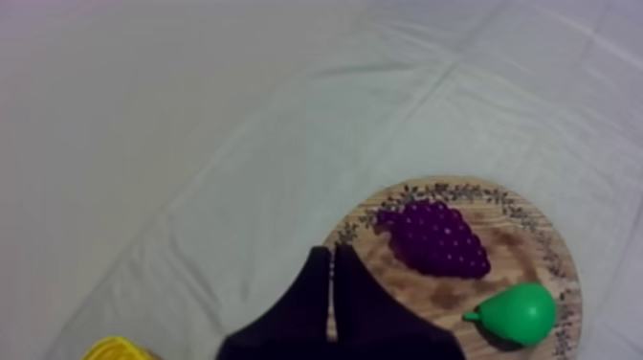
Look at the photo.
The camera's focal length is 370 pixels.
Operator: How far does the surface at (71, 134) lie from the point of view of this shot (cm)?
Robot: About 38.0 centimeters.
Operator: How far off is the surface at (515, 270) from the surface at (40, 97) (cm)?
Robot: About 58.6 centimeters.
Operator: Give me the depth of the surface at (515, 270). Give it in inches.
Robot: About 14.8 inches.
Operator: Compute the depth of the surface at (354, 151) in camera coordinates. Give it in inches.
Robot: About 20.0 inches.
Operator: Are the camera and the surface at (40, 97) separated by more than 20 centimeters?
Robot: Yep.
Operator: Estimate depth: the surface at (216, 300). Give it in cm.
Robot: About 45.3 centimeters.
